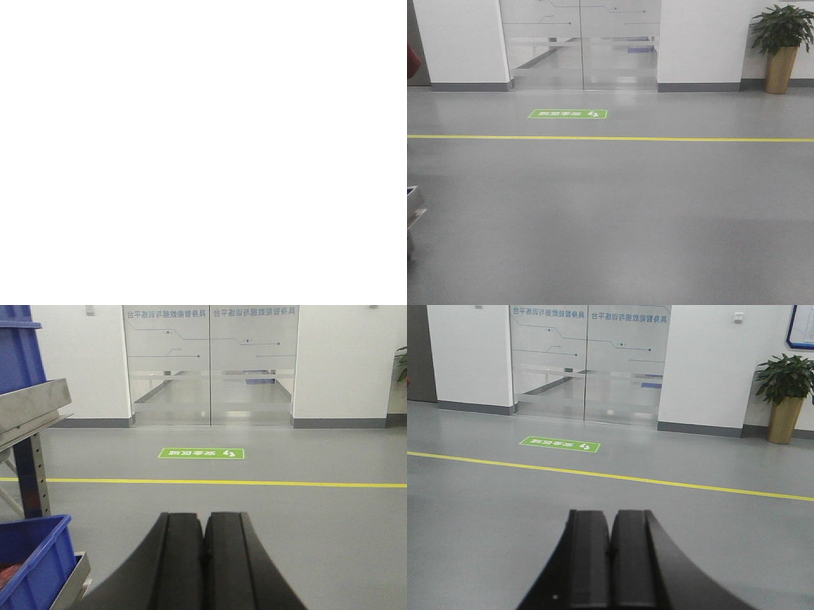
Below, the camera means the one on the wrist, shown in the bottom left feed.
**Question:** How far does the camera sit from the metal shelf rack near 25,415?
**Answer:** 74.0 centimetres.

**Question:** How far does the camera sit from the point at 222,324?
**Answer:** 338.5 centimetres.

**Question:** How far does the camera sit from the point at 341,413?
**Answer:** 353.9 centimetres.

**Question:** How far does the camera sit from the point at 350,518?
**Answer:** 190.2 centimetres.

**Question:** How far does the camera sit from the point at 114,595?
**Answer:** 7.9 centimetres.

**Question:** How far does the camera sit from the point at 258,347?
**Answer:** 343.2 centimetres.

